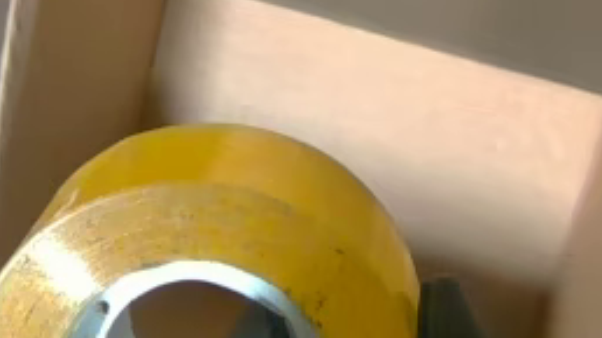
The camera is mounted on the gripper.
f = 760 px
<question>please estimate depth for the point at x=435, y=92
Use cm. Format: JSON</question>
<answer>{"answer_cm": 29.3}</answer>
<question>Based on this photo, what's the distance between the point at x=435, y=92 and the point at x=453, y=269? Use cm. Format: JSON</question>
<answer>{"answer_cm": 7.2}</answer>
<question>What's the depth of the point at x=381, y=122 in this frame? Use cm. Format: JSON</question>
<answer>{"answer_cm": 30.2}</answer>
<question>Depth estimate for the point at x=444, y=234, please. Use cm. Format: JSON</question>
<answer>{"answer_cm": 30.6}</answer>
